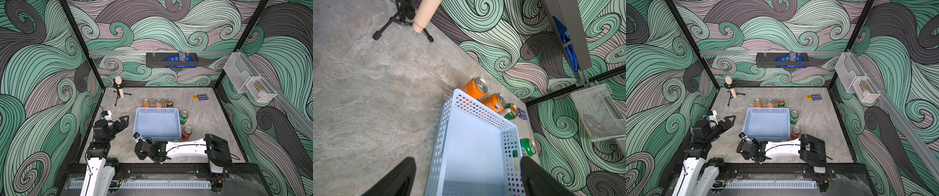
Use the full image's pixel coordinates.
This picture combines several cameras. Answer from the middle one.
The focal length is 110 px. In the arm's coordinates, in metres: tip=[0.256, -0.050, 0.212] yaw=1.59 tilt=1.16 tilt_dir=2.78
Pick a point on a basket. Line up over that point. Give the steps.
Basket: pixel (474, 144)
Spot straight below the gripper: (403, 168)
Gap right in the picture ≈ 0.208 m
Gap up in the picture ≈ 0.071 m
Picture right, in the arm's axes = (cos(yaw), sin(yaw)) = (cos(1.59), sin(1.59)) = (-0.019, 1.000)
Picture up, in the arm's axes = (-sin(yaw), cos(yaw)) = (-1.000, -0.019)
Move = gap right × picture right + gap up × picture up = 0.208 × (-0.019, 1.000) + 0.071 × (-1.000, -0.019) = (-0.075, 0.207) m
New position = tip + move = (0.256, -0.050) + (-0.075, 0.207) = (0.181, 0.157) m
Distance to move = √((-0.075)² + 0.207²) = 0.220 m
Lined up before the move (within 0.02 m)? 0.220 ≥ 0.02, so no
